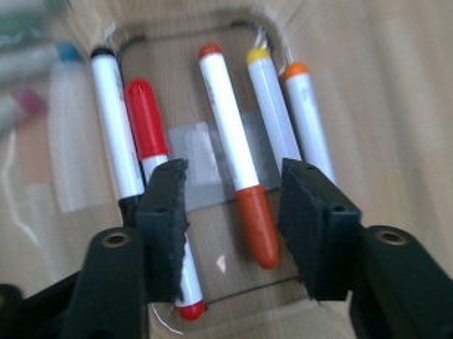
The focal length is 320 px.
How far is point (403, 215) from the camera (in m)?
0.211
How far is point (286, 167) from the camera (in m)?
0.099
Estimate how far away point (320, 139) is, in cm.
19.1
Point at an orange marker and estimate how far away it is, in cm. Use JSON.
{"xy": [251, 193], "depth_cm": 18.5}
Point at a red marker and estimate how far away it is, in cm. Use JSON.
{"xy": [145, 118], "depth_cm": 18.0}
